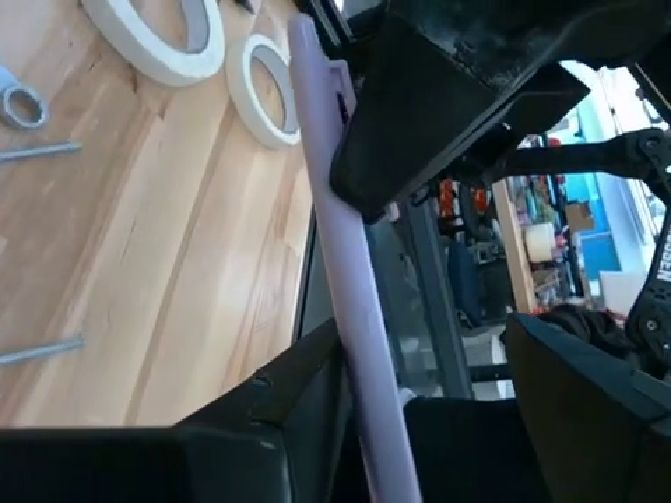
<question>If the gripper shifted slightly right, as seen from its camera, would its distance to the tape roll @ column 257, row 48 become smaller or larger?</question>
<answer>larger</answer>
<question>Which gripper side, left or right, should face away from the tape roll for a sideways push, as the camera sees it?</question>
<answer>right</answer>
